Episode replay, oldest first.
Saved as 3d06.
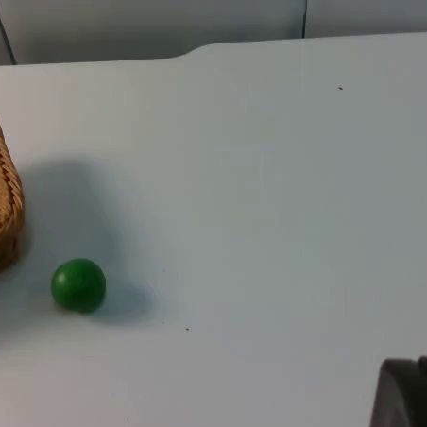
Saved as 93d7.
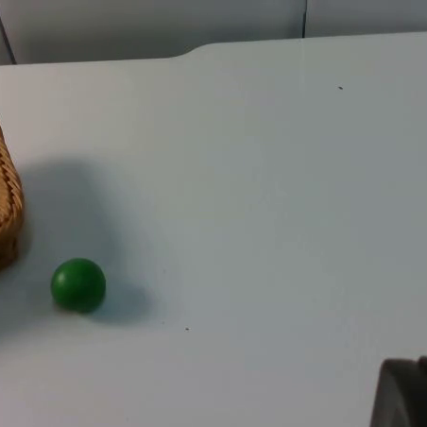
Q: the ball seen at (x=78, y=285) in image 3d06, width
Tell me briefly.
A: About 44 mm across.
